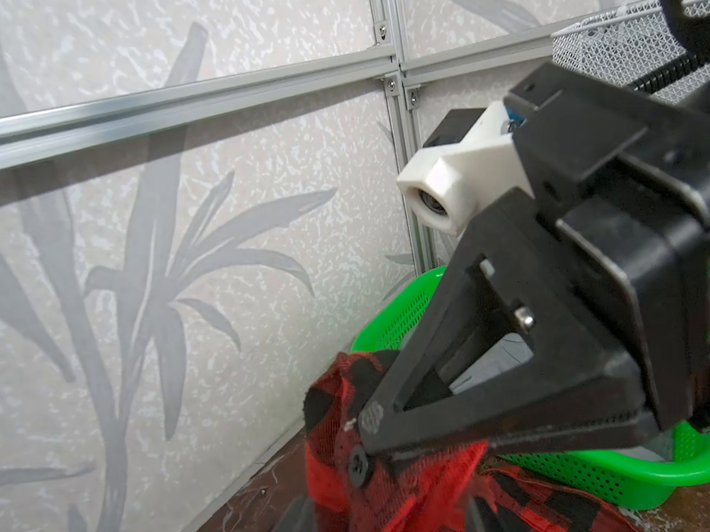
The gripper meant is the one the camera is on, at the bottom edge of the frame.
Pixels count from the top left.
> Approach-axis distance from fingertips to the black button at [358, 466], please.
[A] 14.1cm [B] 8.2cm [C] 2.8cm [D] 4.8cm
[C] 2.8cm
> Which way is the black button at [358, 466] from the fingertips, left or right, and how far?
Left: 1.0cm.
